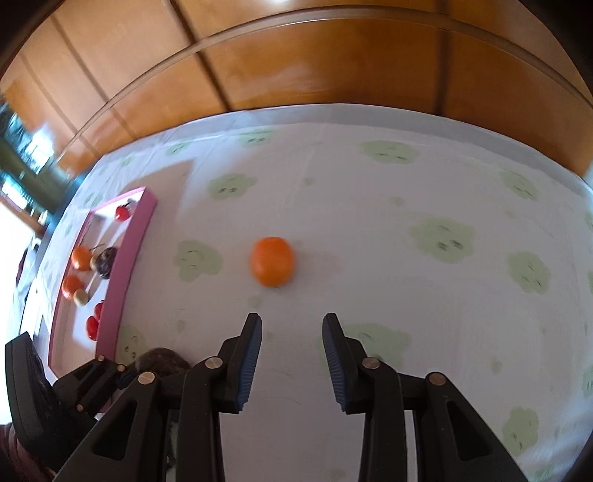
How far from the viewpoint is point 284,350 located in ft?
0.527

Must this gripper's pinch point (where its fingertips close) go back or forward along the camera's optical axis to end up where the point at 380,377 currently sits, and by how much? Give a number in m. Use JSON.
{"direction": "back", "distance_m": 0.062}

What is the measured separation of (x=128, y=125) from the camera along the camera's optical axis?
0.446 m

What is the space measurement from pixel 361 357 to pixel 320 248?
0.391 ft

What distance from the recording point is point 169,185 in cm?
29.2

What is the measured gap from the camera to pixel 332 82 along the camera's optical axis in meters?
0.272

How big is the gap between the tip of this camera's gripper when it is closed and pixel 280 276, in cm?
4.7

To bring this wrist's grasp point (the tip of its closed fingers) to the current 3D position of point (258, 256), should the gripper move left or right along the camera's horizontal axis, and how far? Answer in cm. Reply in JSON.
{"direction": "left", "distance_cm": 2.6}

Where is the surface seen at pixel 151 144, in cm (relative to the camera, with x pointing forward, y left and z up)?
(40.0, 32.2, 26.1)

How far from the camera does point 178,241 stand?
0.774 ft

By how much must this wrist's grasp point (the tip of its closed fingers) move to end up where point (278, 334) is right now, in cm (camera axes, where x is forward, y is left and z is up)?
(3.8, 1.2, -2.1)

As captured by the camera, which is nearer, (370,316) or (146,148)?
(370,316)

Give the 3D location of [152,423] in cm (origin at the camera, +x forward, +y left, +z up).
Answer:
(4.5, 4.2, -5.0)

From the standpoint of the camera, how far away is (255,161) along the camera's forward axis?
10.32 inches

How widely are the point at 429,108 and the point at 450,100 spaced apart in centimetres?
4.0

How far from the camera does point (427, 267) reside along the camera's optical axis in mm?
160

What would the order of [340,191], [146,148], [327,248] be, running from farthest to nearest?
[146,148]
[340,191]
[327,248]

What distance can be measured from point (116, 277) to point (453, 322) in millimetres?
334

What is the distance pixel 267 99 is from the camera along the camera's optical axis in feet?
1.096

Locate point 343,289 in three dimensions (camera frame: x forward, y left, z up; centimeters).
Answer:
(17.1, -4.0, -2.3)

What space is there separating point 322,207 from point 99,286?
317 millimetres

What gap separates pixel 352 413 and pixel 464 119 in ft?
1.322

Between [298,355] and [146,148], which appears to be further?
[146,148]

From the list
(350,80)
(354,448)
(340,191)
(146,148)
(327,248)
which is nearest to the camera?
(354,448)

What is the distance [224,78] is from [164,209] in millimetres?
267

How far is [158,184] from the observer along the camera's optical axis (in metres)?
0.303

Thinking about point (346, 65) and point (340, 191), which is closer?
point (340, 191)
